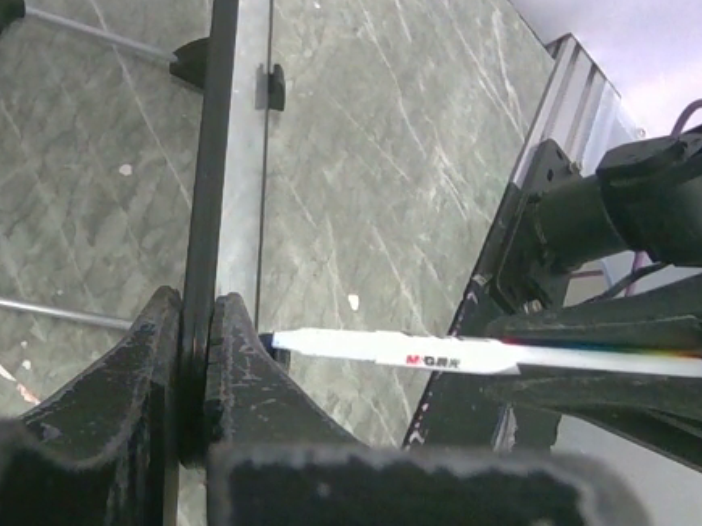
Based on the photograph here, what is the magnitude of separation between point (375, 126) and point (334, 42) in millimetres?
67

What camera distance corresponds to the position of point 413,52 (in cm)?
56.0

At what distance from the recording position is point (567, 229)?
55.7cm

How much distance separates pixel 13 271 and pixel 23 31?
4.95 inches

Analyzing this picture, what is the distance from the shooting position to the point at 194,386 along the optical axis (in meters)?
0.110

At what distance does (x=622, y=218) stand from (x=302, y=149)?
23.6 cm

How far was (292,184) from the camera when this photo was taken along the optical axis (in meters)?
0.421

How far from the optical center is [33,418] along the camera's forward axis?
0.078m

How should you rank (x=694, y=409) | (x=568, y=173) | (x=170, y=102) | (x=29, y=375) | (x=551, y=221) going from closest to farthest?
(x=694, y=409) < (x=29, y=375) < (x=170, y=102) < (x=551, y=221) < (x=568, y=173)

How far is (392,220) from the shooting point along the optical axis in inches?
18.78

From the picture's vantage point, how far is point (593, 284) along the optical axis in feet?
1.957

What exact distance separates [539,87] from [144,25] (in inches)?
17.03

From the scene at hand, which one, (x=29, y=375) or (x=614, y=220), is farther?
(x=614, y=220)

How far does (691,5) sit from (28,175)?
25.95 inches

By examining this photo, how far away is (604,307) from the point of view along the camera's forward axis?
201mm

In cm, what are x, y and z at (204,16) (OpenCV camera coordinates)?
(-9.0, -15.1, 41.0)

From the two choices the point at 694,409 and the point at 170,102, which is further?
the point at 170,102

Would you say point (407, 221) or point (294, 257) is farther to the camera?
point (407, 221)

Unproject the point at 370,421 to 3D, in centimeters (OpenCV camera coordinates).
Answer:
(0.9, 9.0, 40.8)

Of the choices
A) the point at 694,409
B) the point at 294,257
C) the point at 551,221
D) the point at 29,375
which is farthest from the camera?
the point at 551,221

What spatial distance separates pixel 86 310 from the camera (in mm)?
304

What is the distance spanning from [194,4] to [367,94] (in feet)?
0.477

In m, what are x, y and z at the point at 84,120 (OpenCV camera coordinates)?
(-0.134, -0.072, 0.330)
